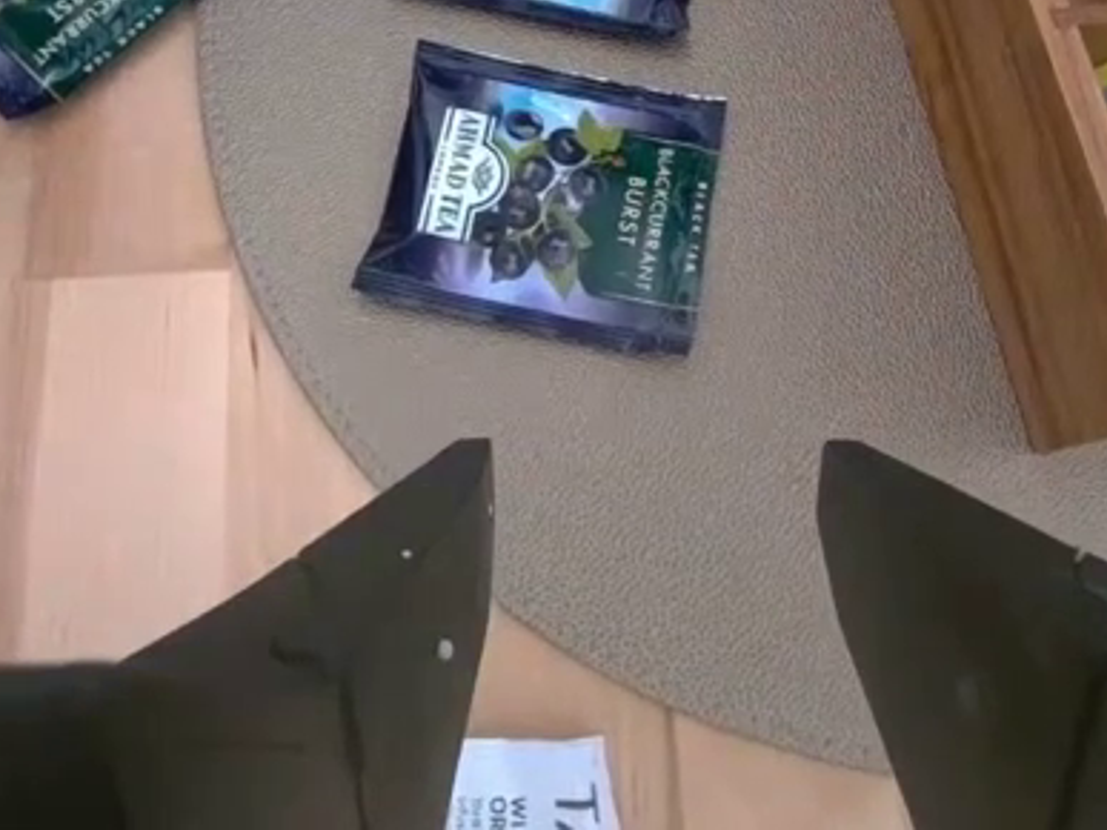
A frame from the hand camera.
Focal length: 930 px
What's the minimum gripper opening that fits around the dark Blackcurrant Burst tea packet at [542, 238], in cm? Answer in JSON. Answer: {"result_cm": 7.3}
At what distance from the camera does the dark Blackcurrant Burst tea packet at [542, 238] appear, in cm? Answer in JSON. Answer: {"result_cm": 21.3}
